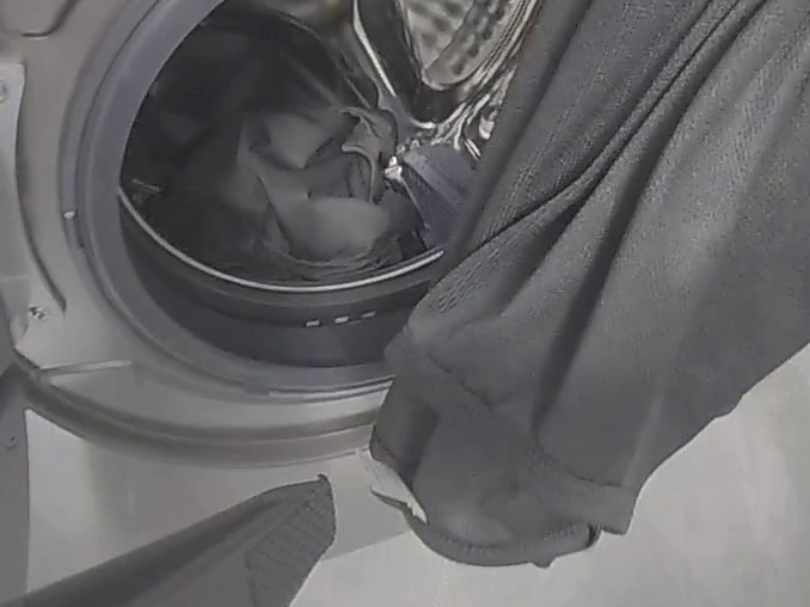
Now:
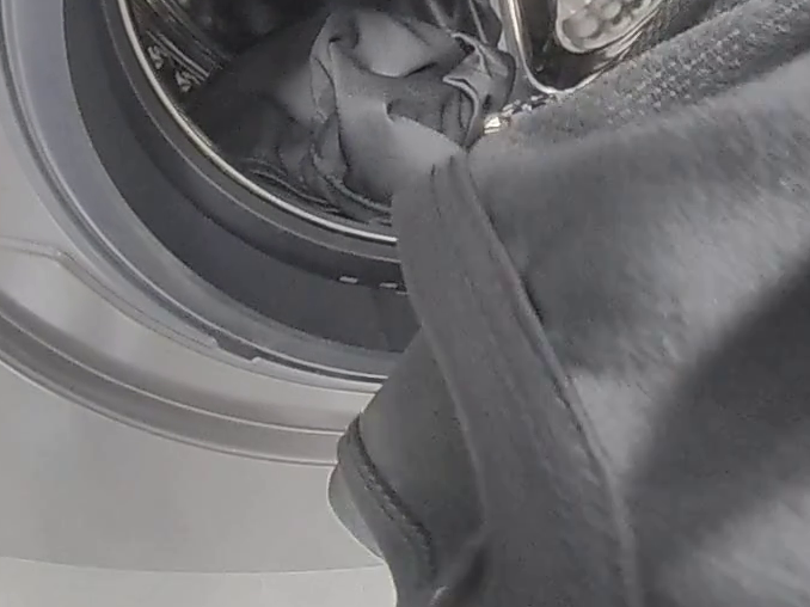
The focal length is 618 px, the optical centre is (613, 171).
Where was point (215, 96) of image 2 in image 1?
[173, 206]
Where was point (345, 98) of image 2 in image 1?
[274, 193]
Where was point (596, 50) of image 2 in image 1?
[454, 87]
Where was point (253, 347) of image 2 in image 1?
[267, 387]
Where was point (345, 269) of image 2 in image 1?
[309, 317]
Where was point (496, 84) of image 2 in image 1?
[384, 141]
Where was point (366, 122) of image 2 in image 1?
[295, 208]
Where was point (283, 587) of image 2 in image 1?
[325, 574]
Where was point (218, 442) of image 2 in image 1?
[257, 460]
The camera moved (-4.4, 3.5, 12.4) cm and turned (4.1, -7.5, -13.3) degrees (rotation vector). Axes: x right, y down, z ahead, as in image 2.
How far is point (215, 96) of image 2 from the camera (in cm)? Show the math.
In image 1: (173, 206)
Lens distortion: too large to triangulate
Depth by eye ≈ 34.7 cm
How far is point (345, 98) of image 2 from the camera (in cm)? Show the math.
In image 1: (274, 193)
Lens distortion: too large to triangulate
Depth by eye ≈ 30.9 cm
